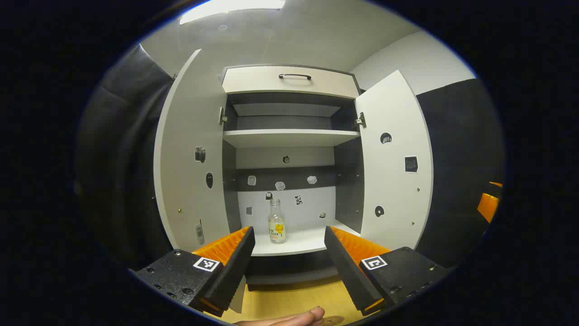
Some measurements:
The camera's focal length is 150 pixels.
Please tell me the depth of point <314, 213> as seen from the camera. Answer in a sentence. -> The distance between the camera and point <314, 213> comes out to 67.4 cm.
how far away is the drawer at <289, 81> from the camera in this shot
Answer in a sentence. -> Along the camera's viewing axis, the drawer at <289, 81> is 42.9 cm out.
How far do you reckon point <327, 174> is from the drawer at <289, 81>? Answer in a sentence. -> The segment joining point <327, 174> and the drawer at <289, 81> has a length of 50.0 cm.
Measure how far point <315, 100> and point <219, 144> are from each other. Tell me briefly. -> As the crow flies, point <315, 100> to point <219, 144> is 38.6 cm.
